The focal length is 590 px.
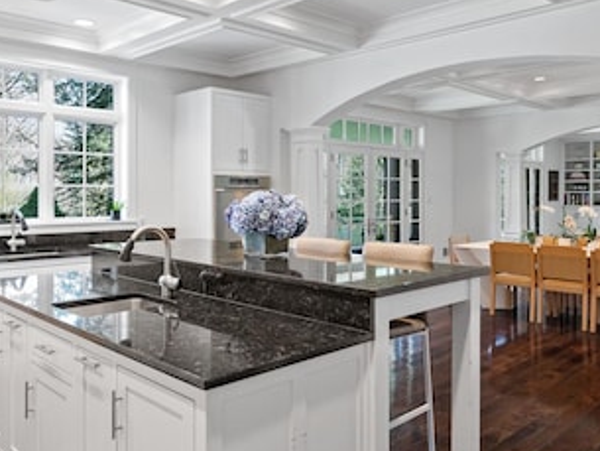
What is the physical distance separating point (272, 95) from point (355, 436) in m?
4.32

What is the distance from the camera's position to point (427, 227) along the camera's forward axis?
9247 millimetres

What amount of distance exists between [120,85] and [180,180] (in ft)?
3.49

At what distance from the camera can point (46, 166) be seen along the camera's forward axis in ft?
16.3

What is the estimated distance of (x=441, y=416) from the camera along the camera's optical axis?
12.2 feet

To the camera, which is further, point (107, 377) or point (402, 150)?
point (402, 150)

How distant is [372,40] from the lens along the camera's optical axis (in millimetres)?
4879

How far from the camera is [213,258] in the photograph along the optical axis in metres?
3.00

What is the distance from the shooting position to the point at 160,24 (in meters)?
4.45

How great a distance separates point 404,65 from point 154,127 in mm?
2424

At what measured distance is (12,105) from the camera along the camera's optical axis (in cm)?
472

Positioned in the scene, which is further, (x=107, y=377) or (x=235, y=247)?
(x=235, y=247)

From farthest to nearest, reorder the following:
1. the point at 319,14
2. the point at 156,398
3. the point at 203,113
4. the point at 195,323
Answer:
the point at 203,113
the point at 319,14
the point at 195,323
the point at 156,398

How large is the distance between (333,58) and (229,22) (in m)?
1.44

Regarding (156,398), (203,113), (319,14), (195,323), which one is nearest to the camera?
(156,398)

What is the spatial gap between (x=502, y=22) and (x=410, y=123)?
4.59 meters

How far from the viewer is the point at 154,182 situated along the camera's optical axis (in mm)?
5678

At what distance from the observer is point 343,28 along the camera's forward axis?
4789 mm

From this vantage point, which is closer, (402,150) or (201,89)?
(201,89)

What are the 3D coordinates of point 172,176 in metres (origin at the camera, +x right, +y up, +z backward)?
(-1.30, 0.50, -5.81)

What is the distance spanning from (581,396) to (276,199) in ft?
8.47

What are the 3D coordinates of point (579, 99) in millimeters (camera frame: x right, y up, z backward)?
(3826, 1764, -8567)

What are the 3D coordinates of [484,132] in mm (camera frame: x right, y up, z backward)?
(2855, 1469, -9577)
